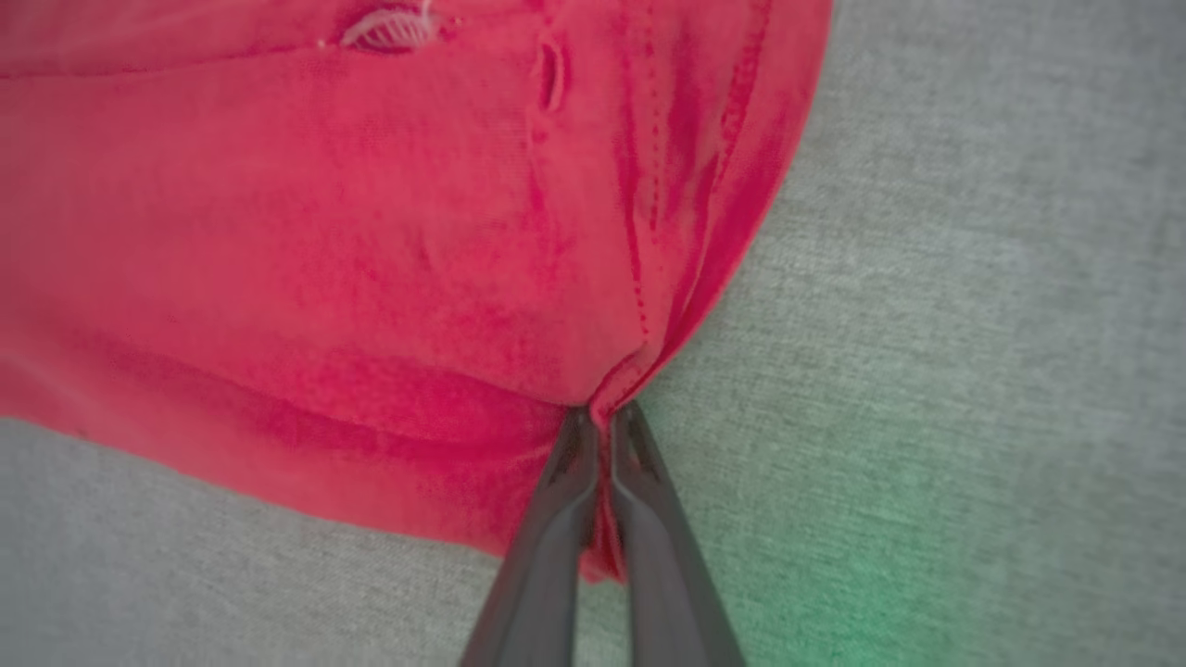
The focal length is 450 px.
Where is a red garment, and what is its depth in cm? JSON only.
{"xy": [364, 253], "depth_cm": 9.6}
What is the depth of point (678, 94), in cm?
8.2
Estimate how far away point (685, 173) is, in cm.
8.3
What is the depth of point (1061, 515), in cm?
7.7
